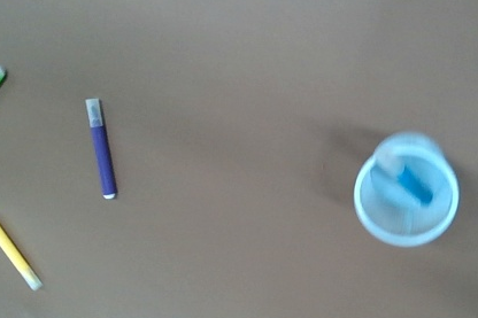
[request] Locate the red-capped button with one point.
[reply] I don't see the red-capped button anywhere in the frame.
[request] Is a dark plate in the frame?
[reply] no
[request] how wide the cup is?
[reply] Around 0.09 meters, I'd say.
